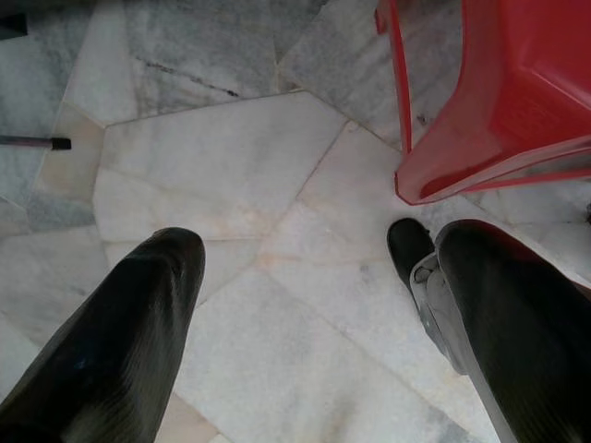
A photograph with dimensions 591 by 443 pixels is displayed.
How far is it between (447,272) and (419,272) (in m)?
0.446

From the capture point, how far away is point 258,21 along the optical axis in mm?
653

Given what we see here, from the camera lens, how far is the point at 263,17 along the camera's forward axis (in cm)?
65.1

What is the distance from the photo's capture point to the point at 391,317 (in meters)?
0.642

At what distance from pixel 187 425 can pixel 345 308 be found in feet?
1.315

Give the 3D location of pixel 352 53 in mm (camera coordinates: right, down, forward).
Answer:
(88, -279, 626)

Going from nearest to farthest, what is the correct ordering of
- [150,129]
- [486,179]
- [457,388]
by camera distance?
1. [486,179]
2. [457,388]
3. [150,129]

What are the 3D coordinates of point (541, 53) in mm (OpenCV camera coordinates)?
(118, -80, 181)

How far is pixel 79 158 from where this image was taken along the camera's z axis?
748mm

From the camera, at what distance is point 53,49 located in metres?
0.746

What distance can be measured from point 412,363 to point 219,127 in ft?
1.766

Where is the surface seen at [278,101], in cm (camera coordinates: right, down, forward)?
(-3.8, -20.6, 65.8)

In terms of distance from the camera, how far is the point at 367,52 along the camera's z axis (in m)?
0.622

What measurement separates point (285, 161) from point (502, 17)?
1.609ft

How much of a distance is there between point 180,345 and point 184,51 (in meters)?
0.712

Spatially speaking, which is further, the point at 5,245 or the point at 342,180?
the point at 5,245

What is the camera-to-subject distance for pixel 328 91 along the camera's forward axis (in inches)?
25.19

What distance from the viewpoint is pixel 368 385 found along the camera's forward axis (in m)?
0.656

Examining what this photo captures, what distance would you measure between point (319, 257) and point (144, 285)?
1.963 ft

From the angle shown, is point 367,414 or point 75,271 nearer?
point 367,414

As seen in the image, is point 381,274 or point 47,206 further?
point 47,206

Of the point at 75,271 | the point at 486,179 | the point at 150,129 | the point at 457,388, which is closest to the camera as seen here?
the point at 486,179

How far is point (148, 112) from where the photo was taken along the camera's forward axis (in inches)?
27.93
